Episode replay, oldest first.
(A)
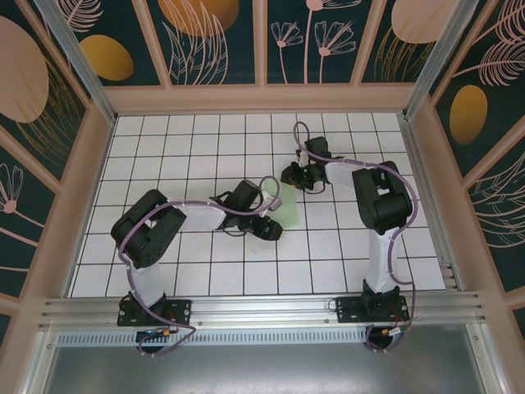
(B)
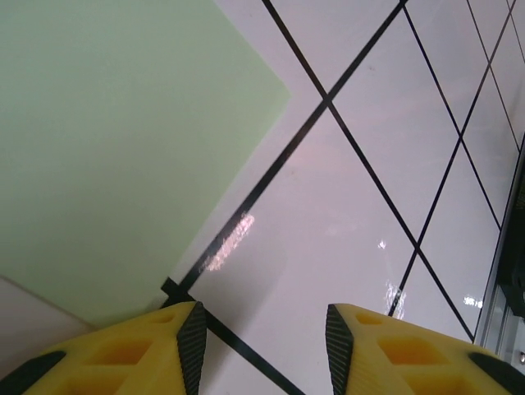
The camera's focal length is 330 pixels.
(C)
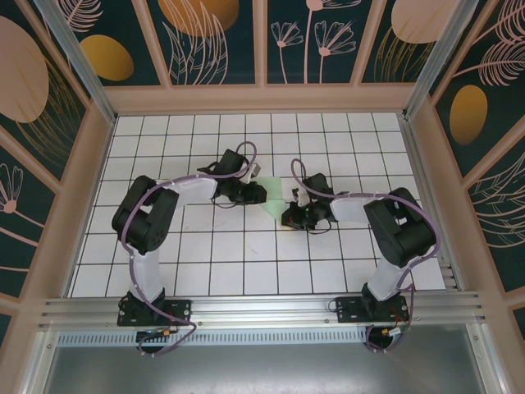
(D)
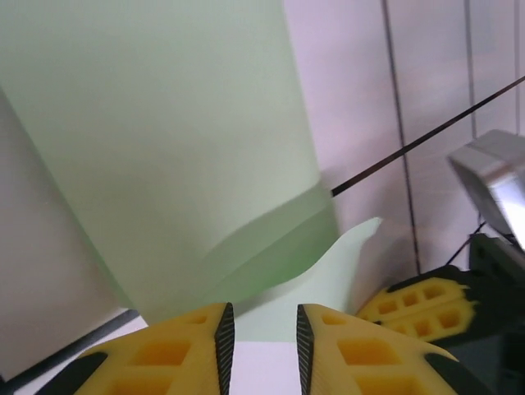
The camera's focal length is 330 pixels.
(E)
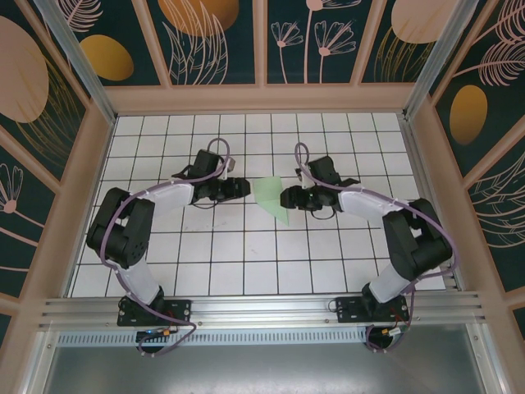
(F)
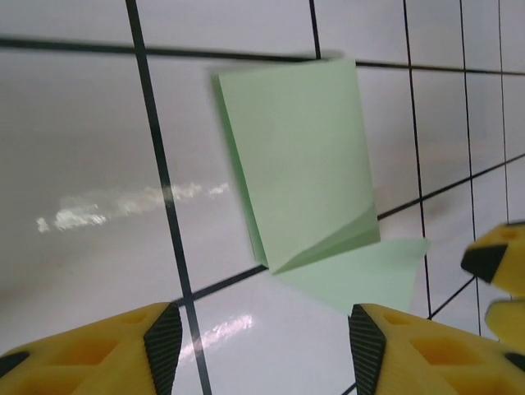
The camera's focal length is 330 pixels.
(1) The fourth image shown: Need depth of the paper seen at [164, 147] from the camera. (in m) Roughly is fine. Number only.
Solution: 0.10
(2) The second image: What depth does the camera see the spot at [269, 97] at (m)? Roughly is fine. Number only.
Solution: 0.12
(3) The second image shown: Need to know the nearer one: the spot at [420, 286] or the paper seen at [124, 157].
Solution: paper seen at [124, 157]
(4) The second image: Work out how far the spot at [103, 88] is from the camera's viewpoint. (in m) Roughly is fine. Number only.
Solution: 0.09
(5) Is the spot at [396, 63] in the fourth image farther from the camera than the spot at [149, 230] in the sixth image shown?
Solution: yes
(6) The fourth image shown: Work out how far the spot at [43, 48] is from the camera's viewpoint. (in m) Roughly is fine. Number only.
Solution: 0.08
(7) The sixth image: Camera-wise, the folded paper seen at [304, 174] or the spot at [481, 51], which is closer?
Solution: folded paper seen at [304, 174]
